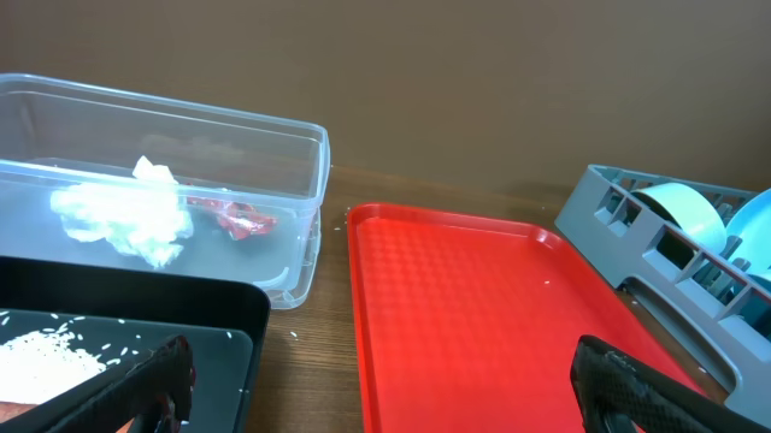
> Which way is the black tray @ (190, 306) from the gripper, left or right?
Left.
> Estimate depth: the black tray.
11.4 inches.
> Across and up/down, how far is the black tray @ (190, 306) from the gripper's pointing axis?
Left 5.7 inches / down 4.5 inches.
